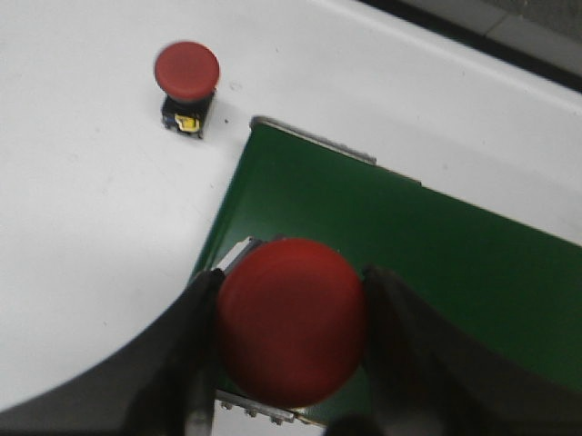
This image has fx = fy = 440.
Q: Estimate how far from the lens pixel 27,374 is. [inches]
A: Approx. 11.0 inches.
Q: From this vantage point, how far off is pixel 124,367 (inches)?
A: Approx. 2.9 inches.
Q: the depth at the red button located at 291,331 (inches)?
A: Approx. 4.0 inches.
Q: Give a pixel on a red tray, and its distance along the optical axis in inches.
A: Not in this picture.
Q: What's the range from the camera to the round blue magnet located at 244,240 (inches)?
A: Can't see any round blue magnet.
